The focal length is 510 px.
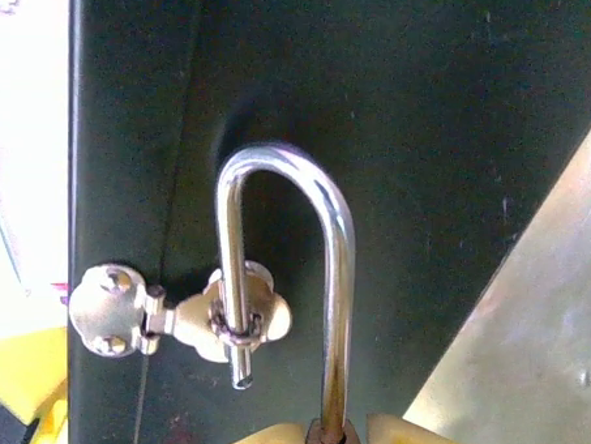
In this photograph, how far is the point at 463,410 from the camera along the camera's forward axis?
0.116 meters

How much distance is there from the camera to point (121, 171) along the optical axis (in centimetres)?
7.3

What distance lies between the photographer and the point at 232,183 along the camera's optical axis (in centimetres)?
7.4

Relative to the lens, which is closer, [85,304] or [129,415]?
[85,304]

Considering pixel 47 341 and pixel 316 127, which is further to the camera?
pixel 47 341

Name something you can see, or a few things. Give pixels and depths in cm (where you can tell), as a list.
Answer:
- starry-night box (428, 90)
- clasp (187, 312): 8.9 cm

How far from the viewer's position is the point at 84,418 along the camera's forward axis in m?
0.112

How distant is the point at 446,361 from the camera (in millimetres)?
125

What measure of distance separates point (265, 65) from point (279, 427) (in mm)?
58

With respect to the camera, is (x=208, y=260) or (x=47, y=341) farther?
(x=47, y=341)

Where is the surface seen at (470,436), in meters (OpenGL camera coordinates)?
(0.041, -0.050, -0.113)

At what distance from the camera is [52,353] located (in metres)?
0.173

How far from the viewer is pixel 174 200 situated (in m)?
0.078

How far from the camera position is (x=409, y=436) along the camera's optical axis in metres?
0.080

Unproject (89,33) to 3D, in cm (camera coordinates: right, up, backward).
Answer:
(-2.5, 2.3, -6.3)

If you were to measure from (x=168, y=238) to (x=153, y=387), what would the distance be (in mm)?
43
